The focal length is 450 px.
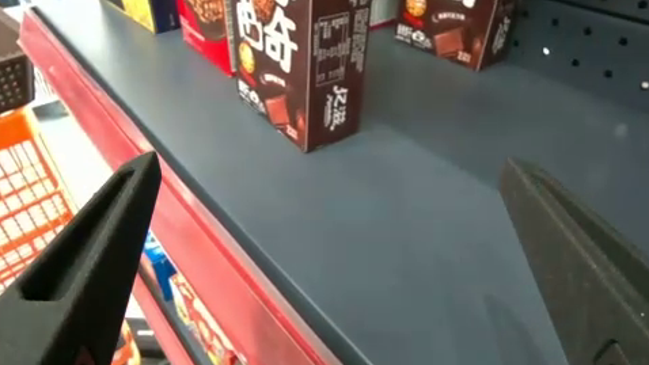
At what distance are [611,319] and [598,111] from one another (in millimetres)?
284

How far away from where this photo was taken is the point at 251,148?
0.29m

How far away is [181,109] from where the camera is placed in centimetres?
31.9

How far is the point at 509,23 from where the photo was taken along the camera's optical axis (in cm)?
37.8

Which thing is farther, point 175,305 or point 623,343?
point 175,305

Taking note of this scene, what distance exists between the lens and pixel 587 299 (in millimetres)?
88

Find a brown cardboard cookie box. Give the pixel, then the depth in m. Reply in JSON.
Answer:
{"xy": [296, 38], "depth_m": 0.241}

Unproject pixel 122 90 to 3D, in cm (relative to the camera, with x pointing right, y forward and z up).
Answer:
(-15.8, 33.8, 7.3)

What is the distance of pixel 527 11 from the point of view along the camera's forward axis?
0.38 meters

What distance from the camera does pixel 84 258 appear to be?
0.09m

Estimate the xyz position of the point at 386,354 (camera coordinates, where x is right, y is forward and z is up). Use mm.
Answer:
(26, 189, -73)

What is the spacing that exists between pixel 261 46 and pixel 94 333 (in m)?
0.22

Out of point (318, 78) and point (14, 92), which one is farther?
point (14, 92)

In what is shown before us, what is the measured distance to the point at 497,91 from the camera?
338 millimetres

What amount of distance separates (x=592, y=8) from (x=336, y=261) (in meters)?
0.30

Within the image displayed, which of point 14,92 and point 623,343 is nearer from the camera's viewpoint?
point 623,343

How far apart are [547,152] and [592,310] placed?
8.65 inches

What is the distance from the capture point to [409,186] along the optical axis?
263mm
